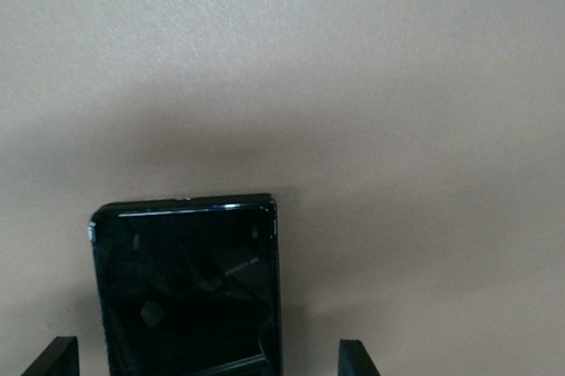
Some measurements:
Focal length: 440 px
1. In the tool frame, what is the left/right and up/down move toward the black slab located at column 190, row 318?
0.7 cm left, 1.1 cm up
